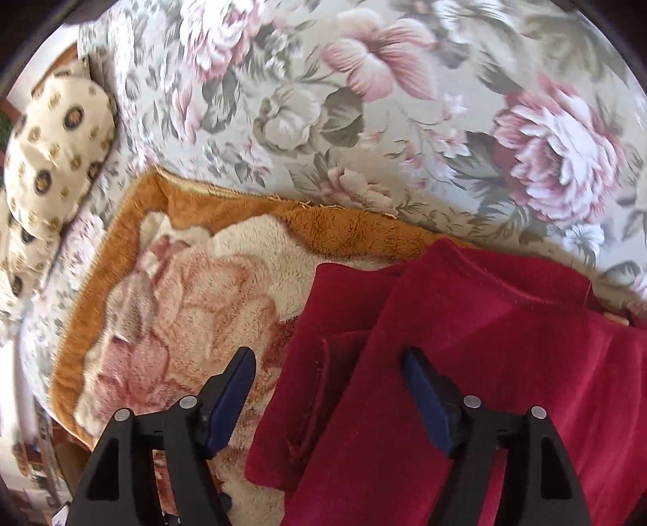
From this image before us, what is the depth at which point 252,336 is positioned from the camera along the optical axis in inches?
6.90

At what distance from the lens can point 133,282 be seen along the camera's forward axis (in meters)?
0.233

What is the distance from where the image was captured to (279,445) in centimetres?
10.8

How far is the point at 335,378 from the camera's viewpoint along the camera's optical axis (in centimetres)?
11.2

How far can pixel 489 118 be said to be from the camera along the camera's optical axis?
83 mm

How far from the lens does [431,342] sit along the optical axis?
0.353 feet

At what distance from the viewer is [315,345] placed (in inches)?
4.93

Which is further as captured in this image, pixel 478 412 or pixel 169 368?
pixel 169 368

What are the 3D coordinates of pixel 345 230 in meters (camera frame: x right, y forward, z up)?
(0.015, 0.181, 0.042)

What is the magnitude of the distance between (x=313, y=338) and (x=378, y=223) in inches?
3.90

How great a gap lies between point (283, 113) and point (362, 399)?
18.3cm

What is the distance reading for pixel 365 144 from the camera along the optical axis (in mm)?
137

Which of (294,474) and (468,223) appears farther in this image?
(468,223)

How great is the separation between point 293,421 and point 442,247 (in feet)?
0.371

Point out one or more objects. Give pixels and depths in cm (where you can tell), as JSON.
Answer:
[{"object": "cream patterned pillow", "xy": [57, 150]}, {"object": "blanket", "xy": [170, 308], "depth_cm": 21.4}, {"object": "grey floral bedspread", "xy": [404, 121], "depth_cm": 11.2}]

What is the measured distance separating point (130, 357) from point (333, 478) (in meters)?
0.259

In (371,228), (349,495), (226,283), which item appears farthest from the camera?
(226,283)

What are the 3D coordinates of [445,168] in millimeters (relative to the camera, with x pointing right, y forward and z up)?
(70, 121, 70)
